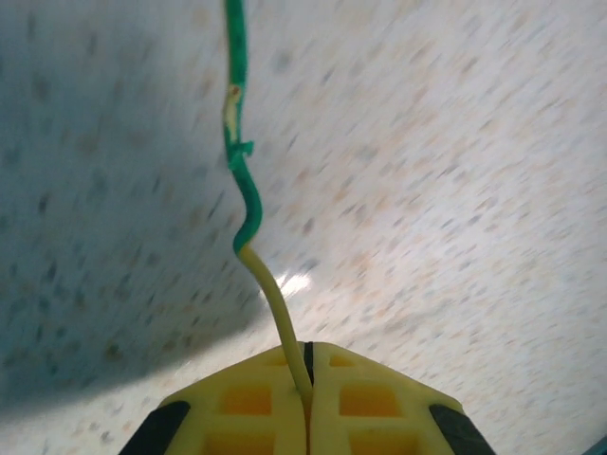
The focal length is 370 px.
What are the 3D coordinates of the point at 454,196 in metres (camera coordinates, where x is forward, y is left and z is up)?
(0.126, -0.052, 0.010)

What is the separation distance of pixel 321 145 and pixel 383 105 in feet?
0.071

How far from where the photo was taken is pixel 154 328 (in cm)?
8.8

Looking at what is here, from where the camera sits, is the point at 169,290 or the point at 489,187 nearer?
the point at 169,290

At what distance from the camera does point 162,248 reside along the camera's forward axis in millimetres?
84

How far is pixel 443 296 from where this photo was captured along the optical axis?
0.140m

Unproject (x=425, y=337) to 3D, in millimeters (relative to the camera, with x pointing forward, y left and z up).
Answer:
(142, -47, -43)

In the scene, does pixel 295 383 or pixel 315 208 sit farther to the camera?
pixel 315 208

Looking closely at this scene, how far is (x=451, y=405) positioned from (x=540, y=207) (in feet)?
0.408

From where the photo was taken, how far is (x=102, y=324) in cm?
8.2

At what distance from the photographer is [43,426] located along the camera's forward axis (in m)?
0.082

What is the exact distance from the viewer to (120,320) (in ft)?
0.276

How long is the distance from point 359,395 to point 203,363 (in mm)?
46

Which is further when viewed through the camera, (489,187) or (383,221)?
(489,187)

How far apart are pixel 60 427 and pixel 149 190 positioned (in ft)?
0.195

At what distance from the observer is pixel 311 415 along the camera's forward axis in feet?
0.198

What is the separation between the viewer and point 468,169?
125mm
